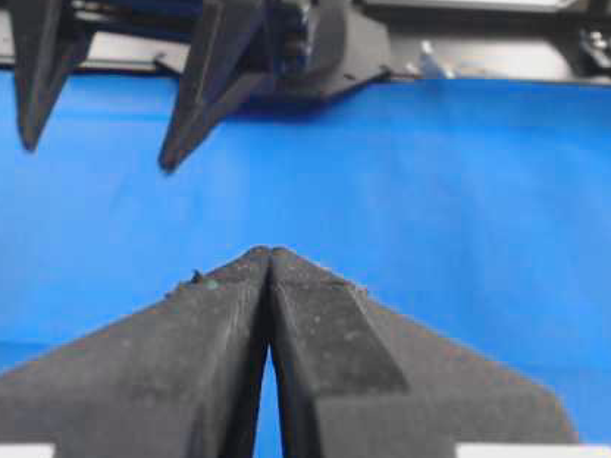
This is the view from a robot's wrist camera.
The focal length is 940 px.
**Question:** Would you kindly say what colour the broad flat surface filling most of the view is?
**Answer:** The broad flat surface is blue.

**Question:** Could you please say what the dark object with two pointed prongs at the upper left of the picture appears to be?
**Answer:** Another robot gripper

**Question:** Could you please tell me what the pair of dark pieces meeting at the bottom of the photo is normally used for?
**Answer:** They are normally used for gripping and holding objects.

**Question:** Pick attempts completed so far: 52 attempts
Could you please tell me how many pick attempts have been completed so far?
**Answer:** 52 attempts

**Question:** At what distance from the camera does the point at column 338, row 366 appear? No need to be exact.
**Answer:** Looks like 7 cm.

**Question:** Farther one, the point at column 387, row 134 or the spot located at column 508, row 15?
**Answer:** The spot located at column 508, row 15 is more distant.

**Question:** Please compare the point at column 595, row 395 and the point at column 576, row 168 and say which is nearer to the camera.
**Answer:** The point at column 595, row 395 sits closer.

